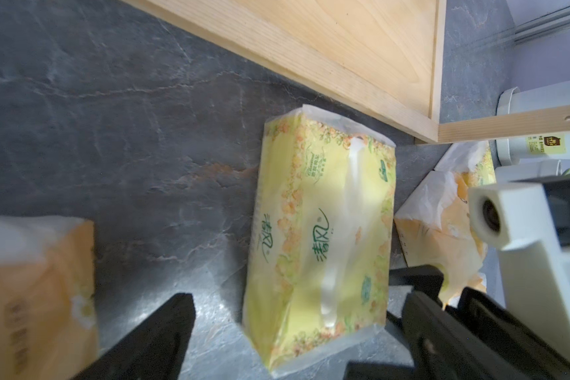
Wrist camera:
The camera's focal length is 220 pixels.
Along where the gripper points, the separation between its tips and the box near column 321, row 240 is 0.035 m.
In the photo, the box near column 321, row 240 is found to the right of the gripper.
